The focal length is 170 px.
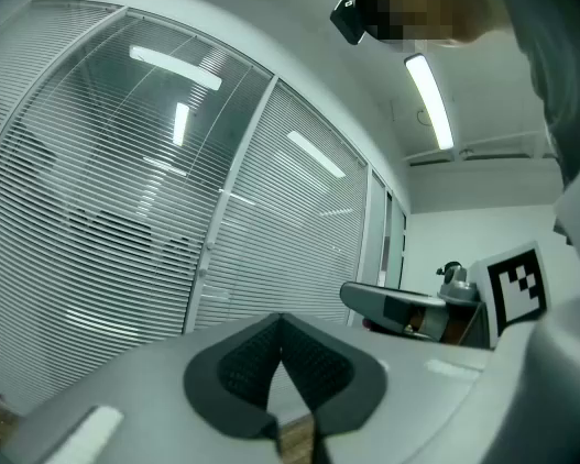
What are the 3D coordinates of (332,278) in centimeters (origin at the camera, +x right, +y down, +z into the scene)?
(24.6, 26.7, 91.6)

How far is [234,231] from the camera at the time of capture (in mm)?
613

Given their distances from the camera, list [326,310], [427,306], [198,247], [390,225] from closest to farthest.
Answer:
[427,306] < [198,247] < [326,310] < [390,225]

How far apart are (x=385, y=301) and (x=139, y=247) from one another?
642mm

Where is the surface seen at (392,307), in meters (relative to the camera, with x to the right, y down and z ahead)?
(0.089, 0.064, 0.124)

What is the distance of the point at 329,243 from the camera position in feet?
3.015

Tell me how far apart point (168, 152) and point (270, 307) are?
2.427 ft

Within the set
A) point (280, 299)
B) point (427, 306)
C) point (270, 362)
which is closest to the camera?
point (270, 362)

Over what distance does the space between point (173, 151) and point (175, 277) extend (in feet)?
1.507

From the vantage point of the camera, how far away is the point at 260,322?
0.086 m

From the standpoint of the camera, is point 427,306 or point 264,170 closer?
point 427,306

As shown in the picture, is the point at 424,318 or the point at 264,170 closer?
the point at 424,318

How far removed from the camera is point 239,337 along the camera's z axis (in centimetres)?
6.7

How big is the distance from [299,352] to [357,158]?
54.44 inches

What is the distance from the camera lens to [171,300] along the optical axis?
456 mm

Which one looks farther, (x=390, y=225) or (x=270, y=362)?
(x=390, y=225)

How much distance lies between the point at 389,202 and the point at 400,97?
4.351ft

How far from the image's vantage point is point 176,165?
0.509 metres

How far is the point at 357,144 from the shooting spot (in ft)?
4.014

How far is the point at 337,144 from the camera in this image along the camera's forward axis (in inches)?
41.52

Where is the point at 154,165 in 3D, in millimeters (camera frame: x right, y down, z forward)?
(-478, -241, 465)

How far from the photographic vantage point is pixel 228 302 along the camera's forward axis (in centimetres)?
56.8

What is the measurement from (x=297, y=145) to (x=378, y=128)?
1.355 m
